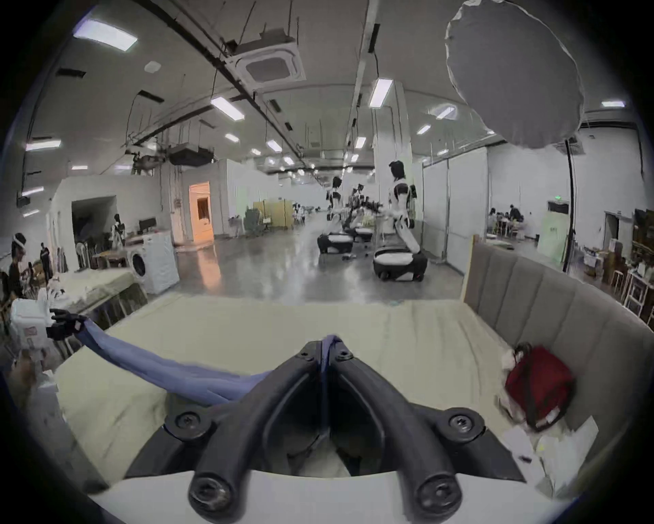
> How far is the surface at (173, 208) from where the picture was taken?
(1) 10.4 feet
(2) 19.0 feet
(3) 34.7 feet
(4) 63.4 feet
2
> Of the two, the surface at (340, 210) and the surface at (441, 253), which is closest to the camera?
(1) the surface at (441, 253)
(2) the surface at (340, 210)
1
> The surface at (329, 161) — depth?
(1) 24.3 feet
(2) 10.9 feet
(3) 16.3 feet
1
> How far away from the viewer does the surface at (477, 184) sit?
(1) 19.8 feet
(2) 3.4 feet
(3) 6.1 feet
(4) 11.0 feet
3
